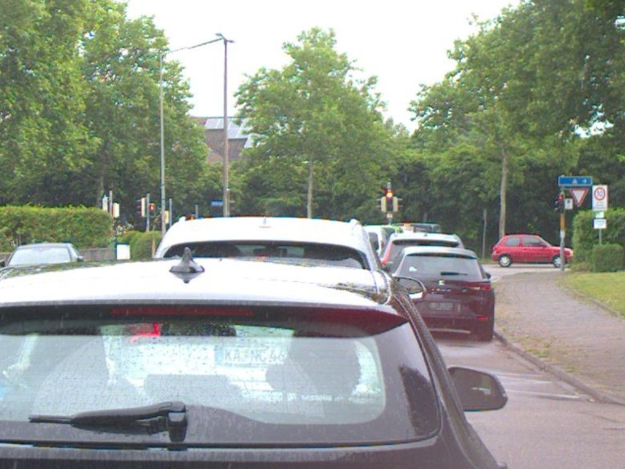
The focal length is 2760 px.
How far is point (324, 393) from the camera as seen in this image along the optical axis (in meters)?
7.09

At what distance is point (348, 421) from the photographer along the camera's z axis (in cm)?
682

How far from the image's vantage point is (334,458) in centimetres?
628

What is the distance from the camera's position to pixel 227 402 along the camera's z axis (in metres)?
6.91

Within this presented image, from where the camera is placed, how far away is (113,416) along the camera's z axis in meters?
8.10

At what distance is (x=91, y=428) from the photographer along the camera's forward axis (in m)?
7.09

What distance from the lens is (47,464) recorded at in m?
6.30
